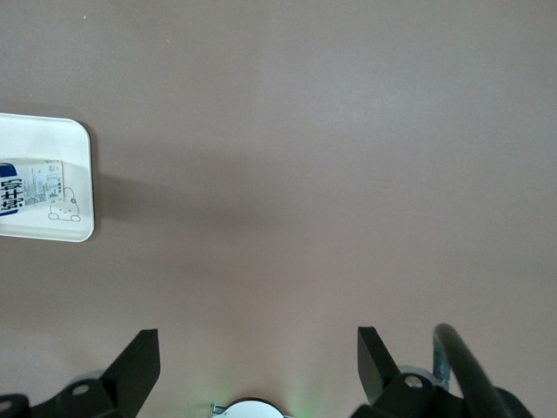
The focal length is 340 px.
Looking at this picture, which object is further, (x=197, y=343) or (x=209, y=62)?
(x=197, y=343)

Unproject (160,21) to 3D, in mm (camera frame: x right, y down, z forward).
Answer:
(-189, -298, 526)

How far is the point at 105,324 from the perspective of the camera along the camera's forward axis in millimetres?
673

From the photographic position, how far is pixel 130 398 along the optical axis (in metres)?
0.12

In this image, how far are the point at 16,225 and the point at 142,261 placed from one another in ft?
0.79

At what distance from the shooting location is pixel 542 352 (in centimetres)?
65.2

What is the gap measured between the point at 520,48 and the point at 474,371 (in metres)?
0.59

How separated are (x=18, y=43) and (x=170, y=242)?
40.6cm

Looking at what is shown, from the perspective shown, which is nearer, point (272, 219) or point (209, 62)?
point (209, 62)

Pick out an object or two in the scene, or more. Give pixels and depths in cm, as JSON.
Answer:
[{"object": "carton", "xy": [26, 185], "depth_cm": 50.8}]

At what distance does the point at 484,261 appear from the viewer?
1.998 feet

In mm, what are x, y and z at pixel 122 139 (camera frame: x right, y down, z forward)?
(-272, -122, 577)

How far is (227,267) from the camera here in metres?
0.63

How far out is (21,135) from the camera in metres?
0.58

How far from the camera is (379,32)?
1.701 ft

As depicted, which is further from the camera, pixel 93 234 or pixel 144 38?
pixel 93 234

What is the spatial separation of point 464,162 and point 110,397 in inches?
23.71

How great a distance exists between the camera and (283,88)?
0.55m
